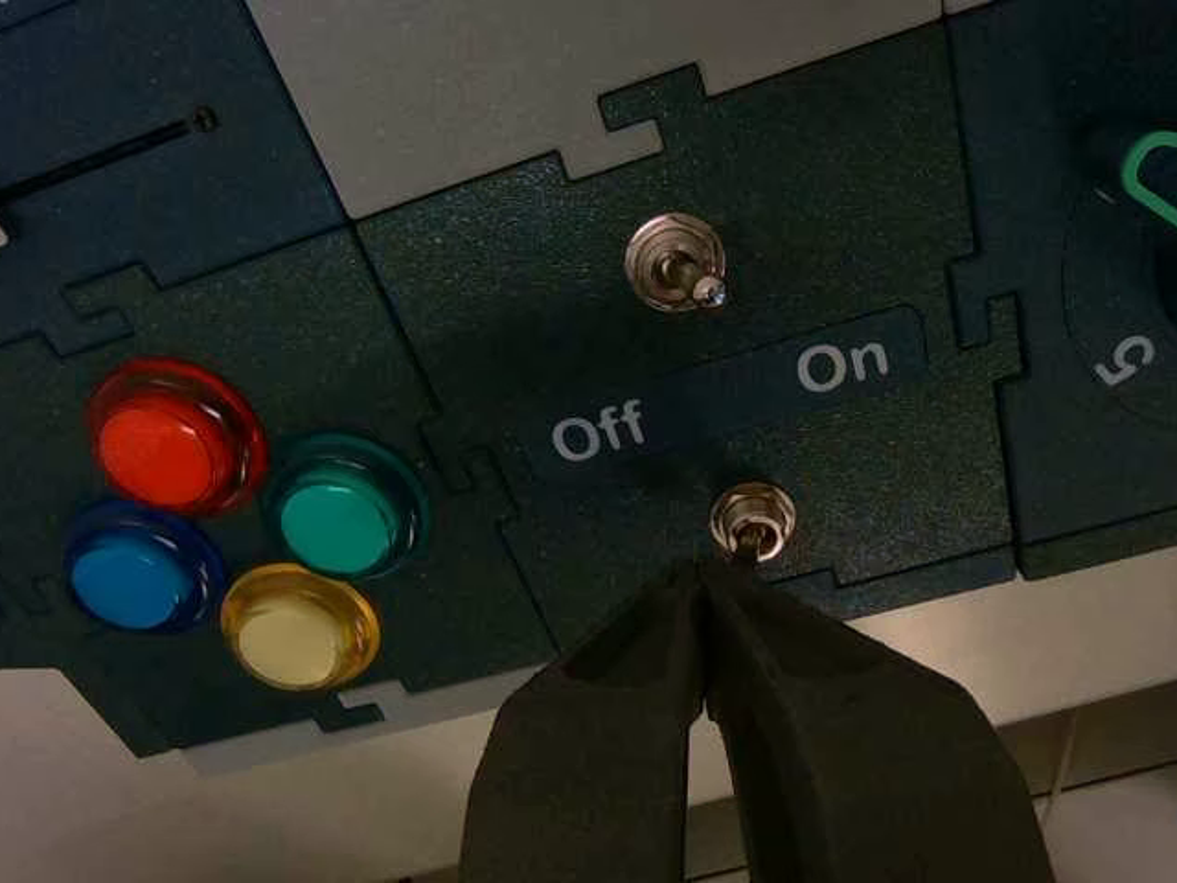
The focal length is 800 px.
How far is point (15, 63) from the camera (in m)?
0.12
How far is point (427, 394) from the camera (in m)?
0.15
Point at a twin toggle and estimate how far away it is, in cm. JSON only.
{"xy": [677, 263], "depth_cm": 13.3}
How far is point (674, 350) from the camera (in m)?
0.14
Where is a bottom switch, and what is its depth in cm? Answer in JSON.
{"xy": [751, 525], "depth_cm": 15.5}
